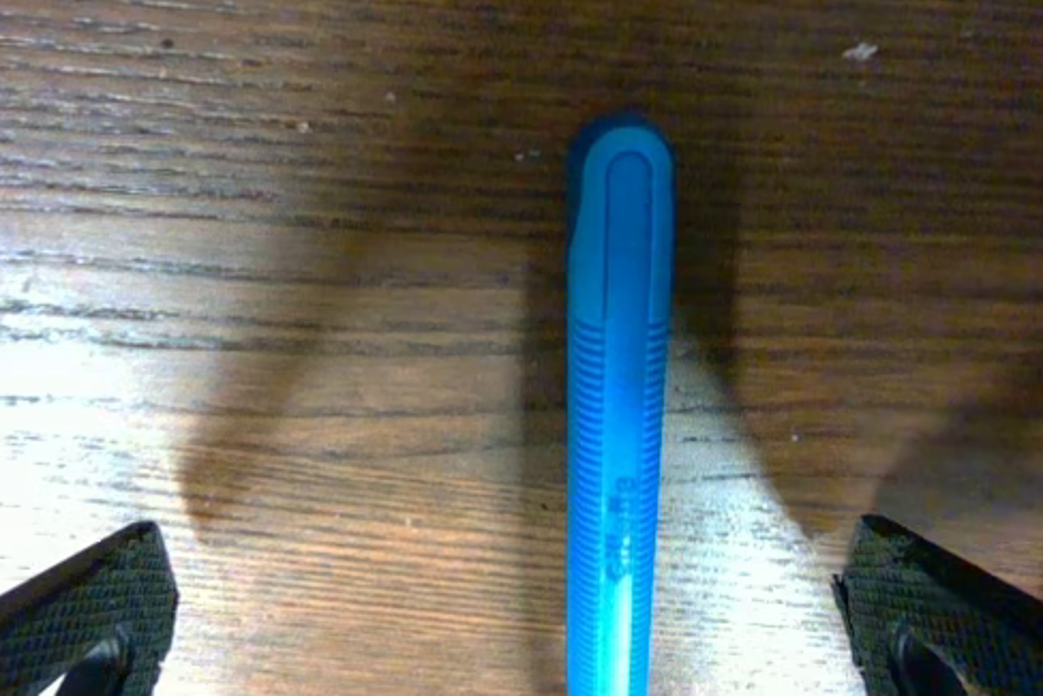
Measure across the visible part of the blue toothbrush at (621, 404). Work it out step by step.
Real size: about 1.0 cm
Opposite edges: (568, 404), (662, 404)
Size in the image = 662 - 568 = 94 px
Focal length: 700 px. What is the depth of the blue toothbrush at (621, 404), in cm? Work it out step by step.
Depth = focal length * real size / size in the image = 700 * 1.0 / 94 = 7.4 cm
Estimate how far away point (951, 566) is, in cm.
7.7
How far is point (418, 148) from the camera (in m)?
0.08
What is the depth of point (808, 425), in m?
0.09
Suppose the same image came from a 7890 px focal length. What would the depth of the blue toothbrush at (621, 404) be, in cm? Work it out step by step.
Depth = focal length * real size / size in the image = 7890 * 1.0 / 94 = 83.9 cm
